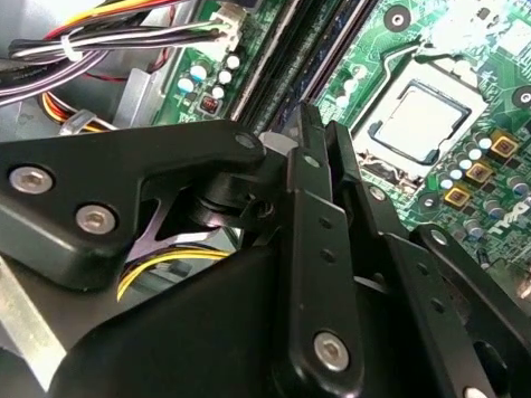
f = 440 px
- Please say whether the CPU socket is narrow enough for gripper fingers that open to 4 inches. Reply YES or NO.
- YES
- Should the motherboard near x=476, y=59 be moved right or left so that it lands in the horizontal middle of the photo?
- Left
